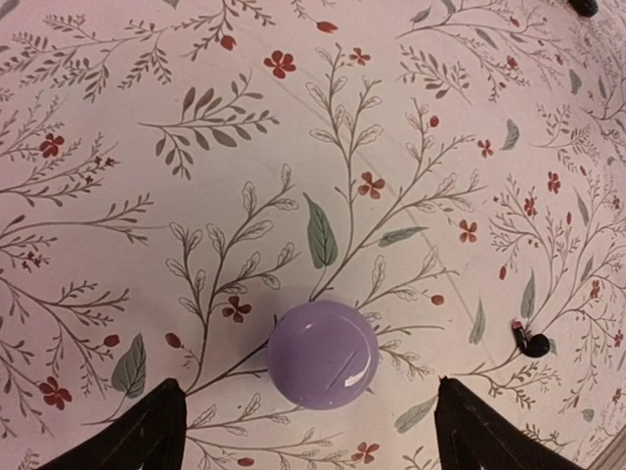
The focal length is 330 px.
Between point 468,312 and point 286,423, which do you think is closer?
point 286,423

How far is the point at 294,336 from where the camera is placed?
0.129 metres

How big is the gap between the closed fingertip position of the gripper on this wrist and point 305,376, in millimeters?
33

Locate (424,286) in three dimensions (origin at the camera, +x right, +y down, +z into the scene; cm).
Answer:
(5.9, 2.9, 16.3)

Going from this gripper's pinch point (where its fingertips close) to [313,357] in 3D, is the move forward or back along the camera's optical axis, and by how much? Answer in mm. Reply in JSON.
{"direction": "forward", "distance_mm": 33}

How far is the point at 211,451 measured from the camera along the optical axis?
5.27 inches

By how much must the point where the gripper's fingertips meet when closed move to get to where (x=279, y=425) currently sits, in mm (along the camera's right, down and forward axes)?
(-15, 42, 48)

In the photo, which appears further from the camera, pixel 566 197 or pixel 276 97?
pixel 566 197

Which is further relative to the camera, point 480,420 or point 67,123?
point 67,123

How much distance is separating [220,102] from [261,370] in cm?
12.9

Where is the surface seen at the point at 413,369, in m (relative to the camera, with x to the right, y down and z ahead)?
(0.053, 0.072, 0.157)

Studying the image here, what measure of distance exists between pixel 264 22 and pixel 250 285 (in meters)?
0.141

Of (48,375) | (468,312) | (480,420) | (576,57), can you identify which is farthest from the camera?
(576,57)

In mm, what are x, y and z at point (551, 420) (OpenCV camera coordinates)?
(180, 141, 176)

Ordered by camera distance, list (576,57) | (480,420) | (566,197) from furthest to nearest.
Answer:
(576,57) → (566,197) → (480,420)

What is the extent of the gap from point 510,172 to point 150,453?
225 millimetres

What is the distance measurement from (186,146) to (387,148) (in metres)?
0.100

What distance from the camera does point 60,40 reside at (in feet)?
0.445

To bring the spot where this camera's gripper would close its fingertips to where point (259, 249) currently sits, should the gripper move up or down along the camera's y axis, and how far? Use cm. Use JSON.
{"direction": "up", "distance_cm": 4.3}

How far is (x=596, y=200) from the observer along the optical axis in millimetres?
202

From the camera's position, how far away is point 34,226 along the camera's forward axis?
5.00 inches

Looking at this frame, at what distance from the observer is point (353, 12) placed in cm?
17.2

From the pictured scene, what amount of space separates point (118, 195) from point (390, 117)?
0.142 m

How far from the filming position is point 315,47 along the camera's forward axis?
0.164 meters

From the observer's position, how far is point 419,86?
174 mm

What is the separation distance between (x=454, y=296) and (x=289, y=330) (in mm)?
93

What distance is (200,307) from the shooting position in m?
0.141
